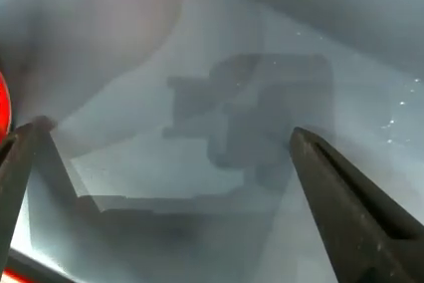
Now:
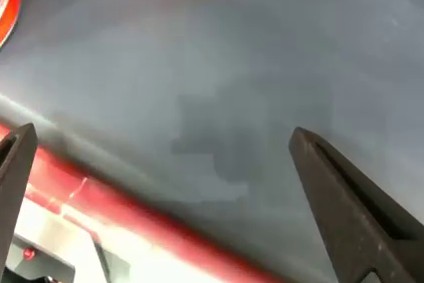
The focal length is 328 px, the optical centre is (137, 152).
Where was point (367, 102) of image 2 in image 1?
[413, 196]
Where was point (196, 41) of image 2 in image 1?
[202, 125]
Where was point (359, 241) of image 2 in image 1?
on the gripper
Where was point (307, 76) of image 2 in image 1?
hidden
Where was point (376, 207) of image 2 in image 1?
on the gripper
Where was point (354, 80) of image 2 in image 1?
[396, 168]
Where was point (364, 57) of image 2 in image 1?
[408, 138]
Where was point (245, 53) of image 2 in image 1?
[262, 138]
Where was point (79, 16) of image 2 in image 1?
[57, 97]
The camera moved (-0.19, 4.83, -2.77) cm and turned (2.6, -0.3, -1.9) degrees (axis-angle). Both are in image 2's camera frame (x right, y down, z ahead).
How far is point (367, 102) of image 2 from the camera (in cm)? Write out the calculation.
In image 1: (413, 196)
Lens distortion: small
Corrected for the turn = (413, 196) rotated by (-2.6, 0.3, 1.9) degrees = (416, 221)
Parallax in y = 221 - 102 = 119 px
Pixels from centre = 221 - 152 = 69 px
Depth = (focal length * move down - pixels from centre * move ahead) / parallax = (328 * 4.83 - 69 * (-2.77)) / 119 = (1584.24 - (-191.13)) / 119 = 1775.37 / 119 = 14.9 cm
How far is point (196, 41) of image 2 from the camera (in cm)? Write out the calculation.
In image 1: (202, 125)
Lens distortion: small
Corrected for the turn = (202, 125) rotated by (-2.6, 0.3, 1.9) degrees = (204, 142)
Parallax in y = 142 - 41 = 101 px
Pixels from centre = 142 - 152 = -10 px
Depth = (focal length * move down - pixels from centre * move ahead) / parallax = (328 * 4.83 - (-10) * (-2.77)) / 101 = (1584.24 - 27.7) / 101 = 1556.54 / 101 = 15.4 cm
